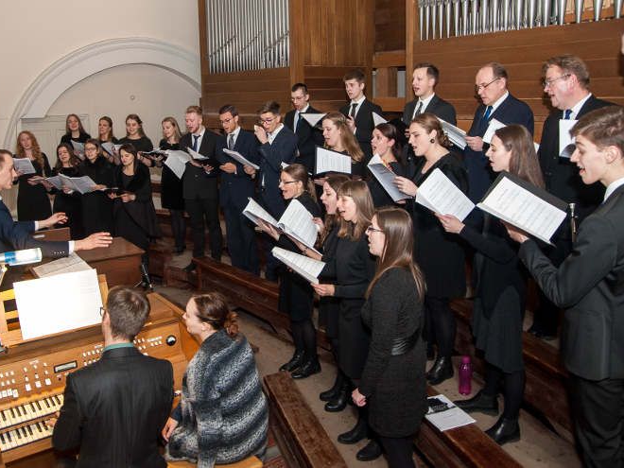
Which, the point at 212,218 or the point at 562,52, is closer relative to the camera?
the point at 562,52

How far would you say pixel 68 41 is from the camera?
8522mm

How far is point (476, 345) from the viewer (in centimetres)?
325

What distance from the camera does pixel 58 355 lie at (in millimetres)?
3061

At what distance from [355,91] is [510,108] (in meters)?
1.74

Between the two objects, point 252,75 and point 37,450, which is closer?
point 37,450

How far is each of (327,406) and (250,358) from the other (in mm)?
1499

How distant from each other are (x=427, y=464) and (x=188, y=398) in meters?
1.58

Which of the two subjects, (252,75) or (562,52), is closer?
(562,52)

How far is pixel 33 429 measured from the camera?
2893 mm

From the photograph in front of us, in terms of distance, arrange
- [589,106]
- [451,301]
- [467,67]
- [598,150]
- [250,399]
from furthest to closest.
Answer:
[467,67] → [451,301] → [589,106] → [250,399] → [598,150]

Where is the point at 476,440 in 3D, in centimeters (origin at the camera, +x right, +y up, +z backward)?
(78, -99, -299)

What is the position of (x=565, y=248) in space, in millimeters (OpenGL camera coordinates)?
(1473, -82, -3636)

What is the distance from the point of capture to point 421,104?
500cm

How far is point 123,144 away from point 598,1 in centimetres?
457

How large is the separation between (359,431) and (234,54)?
5.92 meters

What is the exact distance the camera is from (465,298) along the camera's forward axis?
179 inches

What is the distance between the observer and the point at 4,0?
795cm

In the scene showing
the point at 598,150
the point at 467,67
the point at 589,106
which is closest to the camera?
the point at 598,150

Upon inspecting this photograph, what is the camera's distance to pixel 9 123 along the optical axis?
820cm

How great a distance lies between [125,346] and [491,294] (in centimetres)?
179

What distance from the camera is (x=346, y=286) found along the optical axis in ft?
10.8

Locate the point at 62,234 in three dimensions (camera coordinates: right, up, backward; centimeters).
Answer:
(-214, -1, -534)
